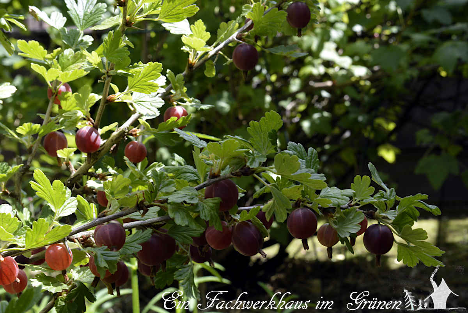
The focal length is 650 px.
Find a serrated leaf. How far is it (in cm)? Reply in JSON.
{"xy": [44, 234], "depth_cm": 40.4}
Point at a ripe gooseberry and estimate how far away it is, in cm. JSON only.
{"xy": [378, 240], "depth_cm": 42.9}
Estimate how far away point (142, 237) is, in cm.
42.9
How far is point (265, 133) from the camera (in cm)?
41.5
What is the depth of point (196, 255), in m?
0.48
